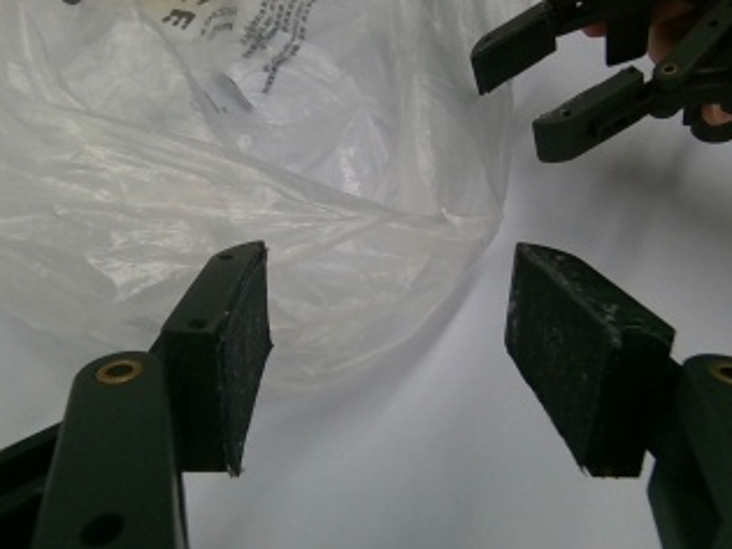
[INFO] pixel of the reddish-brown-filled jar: No reddish-brown-filled jar in view.
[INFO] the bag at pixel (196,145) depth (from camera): 5.0in.
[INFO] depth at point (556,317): 3.4in.
